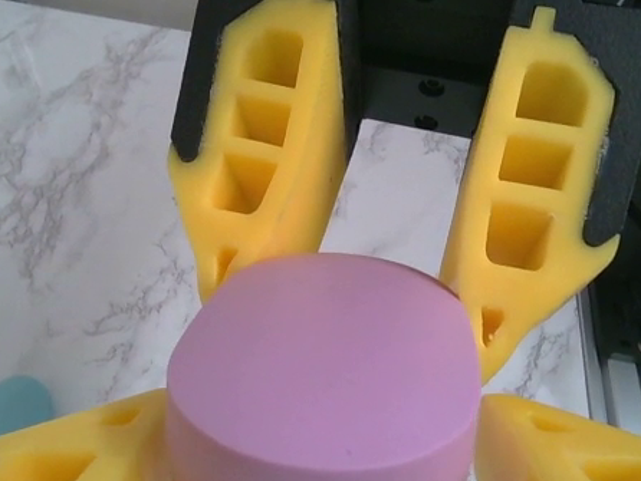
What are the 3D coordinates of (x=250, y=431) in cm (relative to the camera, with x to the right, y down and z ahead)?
(-0.8, 2.2, 6.3)

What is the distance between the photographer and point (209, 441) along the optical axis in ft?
0.21

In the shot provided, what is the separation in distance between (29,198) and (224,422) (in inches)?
19.66

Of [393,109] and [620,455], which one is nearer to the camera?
[620,455]

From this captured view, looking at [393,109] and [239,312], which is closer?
[239,312]

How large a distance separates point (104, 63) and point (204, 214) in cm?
60.7

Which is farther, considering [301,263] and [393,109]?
[393,109]

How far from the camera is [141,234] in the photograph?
18.85 inches

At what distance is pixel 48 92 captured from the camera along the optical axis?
0.59 m

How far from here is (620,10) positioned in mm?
90

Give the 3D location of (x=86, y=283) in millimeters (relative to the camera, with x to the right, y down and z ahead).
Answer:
(-184, 34, 444)

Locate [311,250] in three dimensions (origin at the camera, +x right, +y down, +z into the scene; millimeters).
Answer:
(-2, 2, 118)

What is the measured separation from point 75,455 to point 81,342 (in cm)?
37.8

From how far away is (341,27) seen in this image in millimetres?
104

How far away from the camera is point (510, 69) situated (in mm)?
91

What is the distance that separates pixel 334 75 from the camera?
0.343 feet

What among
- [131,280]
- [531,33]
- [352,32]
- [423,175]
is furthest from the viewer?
[423,175]

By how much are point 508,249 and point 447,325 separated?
25 millimetres

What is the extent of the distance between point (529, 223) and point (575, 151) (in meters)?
0.01

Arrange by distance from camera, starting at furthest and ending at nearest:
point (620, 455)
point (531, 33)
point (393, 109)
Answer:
point (393, 109) → point (531, 33) → point (620, 455)

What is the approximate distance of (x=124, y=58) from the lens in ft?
2.10

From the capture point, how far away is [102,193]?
50.6 cm

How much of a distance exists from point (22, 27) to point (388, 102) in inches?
26.20
